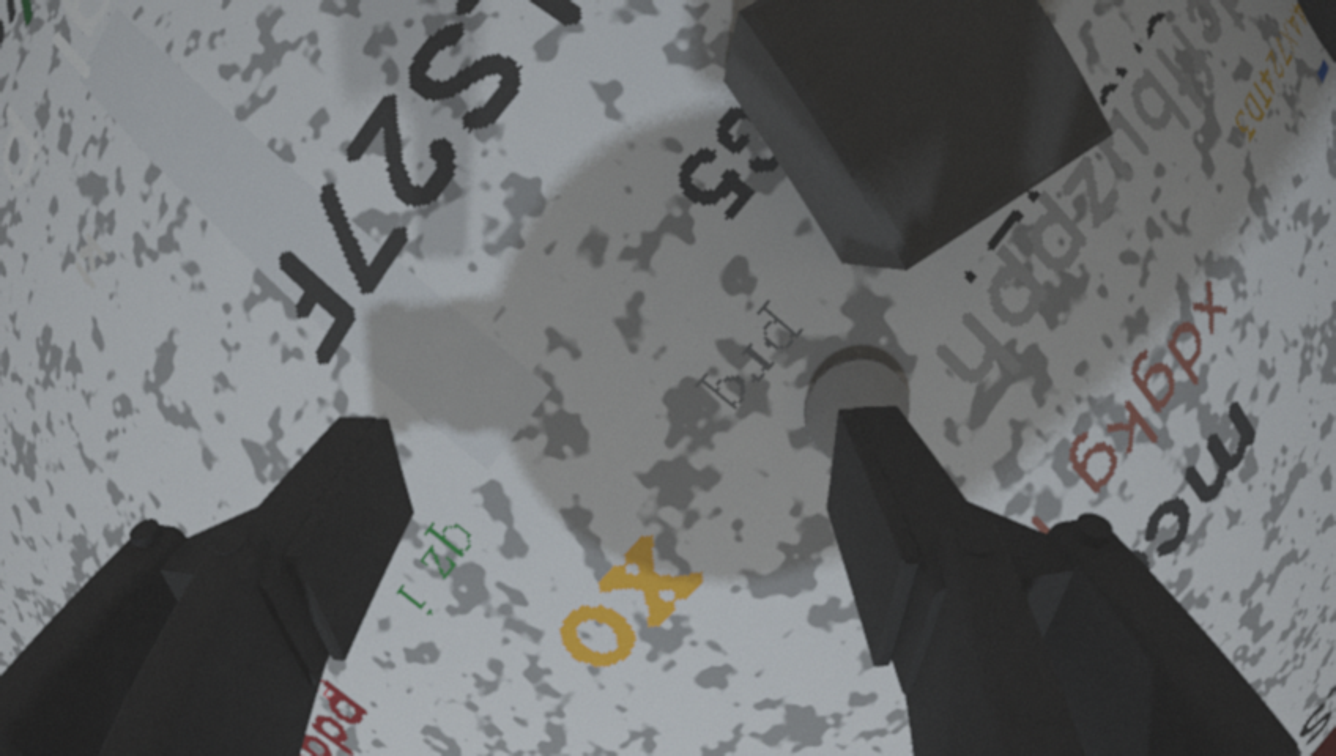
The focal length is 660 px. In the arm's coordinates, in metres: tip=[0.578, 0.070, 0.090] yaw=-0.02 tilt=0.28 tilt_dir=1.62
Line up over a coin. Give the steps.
Coin: at (848, 392)
Where the gripper would land: (628, 413)
Gap right in the picture: about 0.043 m
Gap up in the picture: about 0.004 m
Picture right, in the arm's axes = (cos(yaw), sin(yaw)) = (cos(-0.02), sin(-0.02)) = (1.000, -0.020)
Picture up, in the arm's axes = (-sin(yaw), cos(yaw)) = (0.020, 1.000)
Move = gap right * picture right + gap up * picture up = 0.043 * (1.000, -0.020) + 0.004 * (0.020, 1.000) = (0.043, 0.003) m
Target = tip + move = (0.578, 0.070) + (0.043, 0.003) = (0.621, 0.073) m
Length of the move = sqrt(0.043^2 + 0.003^2) = 0.043 m
Already lined up (within 0.02 m)? 0.043 >= 0.02, so no
